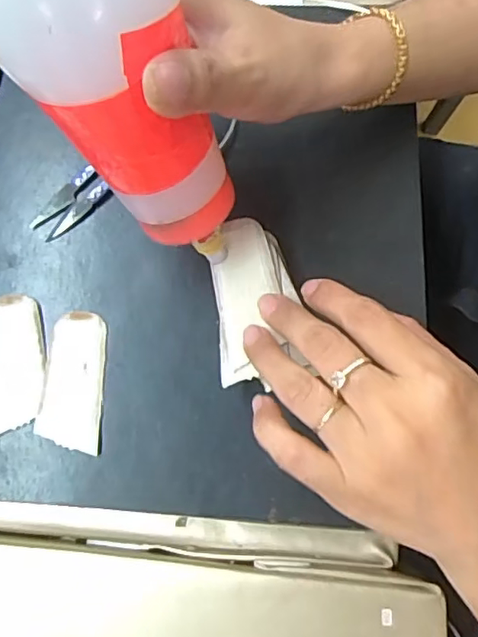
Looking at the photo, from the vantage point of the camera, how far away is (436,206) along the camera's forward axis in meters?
0.458

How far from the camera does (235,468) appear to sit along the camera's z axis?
298 millimetres

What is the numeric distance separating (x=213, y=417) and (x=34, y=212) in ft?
0.506

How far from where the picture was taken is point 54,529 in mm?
323

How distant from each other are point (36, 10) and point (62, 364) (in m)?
0.184

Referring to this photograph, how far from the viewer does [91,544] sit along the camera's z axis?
0.319 meters

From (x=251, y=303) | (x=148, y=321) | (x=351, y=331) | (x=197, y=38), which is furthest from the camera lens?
(x=148, y=321)

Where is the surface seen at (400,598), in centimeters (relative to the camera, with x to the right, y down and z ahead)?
(8.1, 14.1, 30.5)

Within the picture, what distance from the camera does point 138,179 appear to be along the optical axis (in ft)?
0.708

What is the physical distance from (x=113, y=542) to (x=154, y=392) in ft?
0.288

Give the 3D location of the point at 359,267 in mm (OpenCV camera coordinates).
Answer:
(67, -29, 321)

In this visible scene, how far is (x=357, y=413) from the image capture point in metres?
0.230

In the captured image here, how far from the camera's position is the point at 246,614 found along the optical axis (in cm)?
30.5

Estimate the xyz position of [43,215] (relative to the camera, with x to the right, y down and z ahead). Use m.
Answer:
(-0.111, -0.059, 0.319)

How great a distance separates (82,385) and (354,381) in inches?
5.80

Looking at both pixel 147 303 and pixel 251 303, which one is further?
pixel 147 303

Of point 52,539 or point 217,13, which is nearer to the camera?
point 217,13

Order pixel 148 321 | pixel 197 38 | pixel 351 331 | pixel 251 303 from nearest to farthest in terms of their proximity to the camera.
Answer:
pixel 197 38
pixel 351 331
pixel 251 303
pixel 148 321

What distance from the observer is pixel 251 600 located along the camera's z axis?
30.6 cm

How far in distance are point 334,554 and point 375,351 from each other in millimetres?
137

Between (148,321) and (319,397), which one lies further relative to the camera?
(148,321)

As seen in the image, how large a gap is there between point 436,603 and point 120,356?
0.203 metres

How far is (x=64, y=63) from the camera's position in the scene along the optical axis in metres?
0.176
